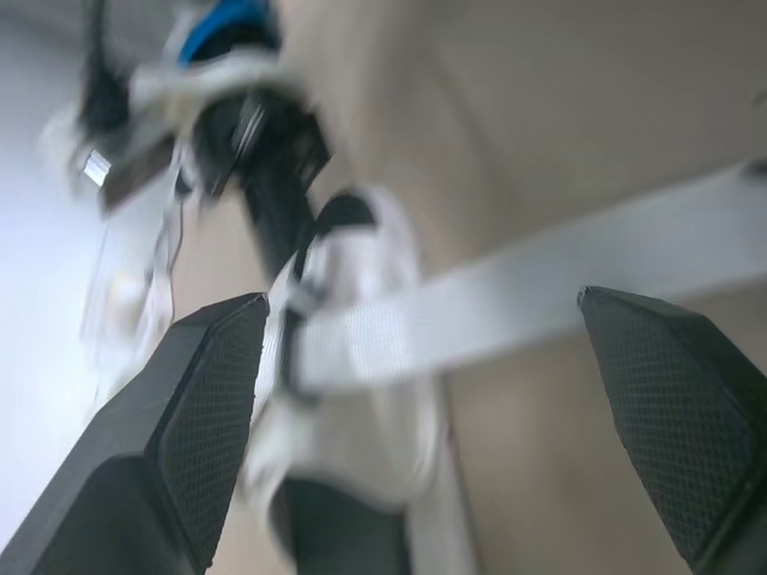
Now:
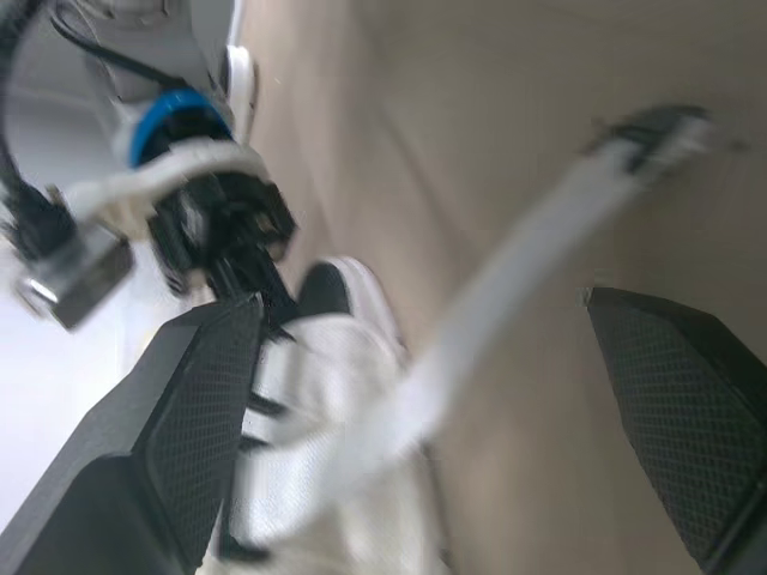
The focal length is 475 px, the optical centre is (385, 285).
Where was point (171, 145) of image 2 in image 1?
[225, 55]
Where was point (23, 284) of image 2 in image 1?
[78, 155]
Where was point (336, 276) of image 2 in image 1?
[367, 206]
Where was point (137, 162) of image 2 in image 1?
[187, 64]
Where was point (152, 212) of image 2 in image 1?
[200, 115]
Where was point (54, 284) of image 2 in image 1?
[109, 160]
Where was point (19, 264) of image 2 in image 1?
[78, 133]
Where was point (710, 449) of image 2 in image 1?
on the gripper
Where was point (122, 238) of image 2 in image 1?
[169, 135]
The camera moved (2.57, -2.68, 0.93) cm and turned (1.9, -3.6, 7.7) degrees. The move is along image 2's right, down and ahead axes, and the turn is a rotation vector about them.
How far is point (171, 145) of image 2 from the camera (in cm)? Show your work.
Same point in image 1: (225, 55)
Lens distortion: small
Corrected for the turn = (225, 55) rotated by (-1.9, 3.6, -7.7) degrees = (232, 99)
Shift in x = 232 - 171 = 61 px
Pixels from centre = 232 - 385 = -153 px
Depth = (focal length * move right - pixels from centre * move ahead) / shift = (475 * 2.57 - (-153) * 0.93) / 61 = (1220.75 - (-142.29)) / 61 = 1363.04 / 61 = 22.3 cm
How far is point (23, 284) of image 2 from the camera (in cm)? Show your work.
Same point in image 1: (78, 155)
Lens distortion: small
Corrected for the turn = (78, 155) rotated by (-1.9, 3.6, -7.7) degrees = (108, 215)
Shift in x = 108 - 23 = 85 px
Pixels from centre = 108 - 385 = -277 px
Depth = (focal length * move right - pixels from centre * move ahead) / shift = (475 * 2.57 - (-277) * 0.93) / 85 = (1220.75 - (-257.61)) / 85 = 1478.36 / 85 = 17.4 cm
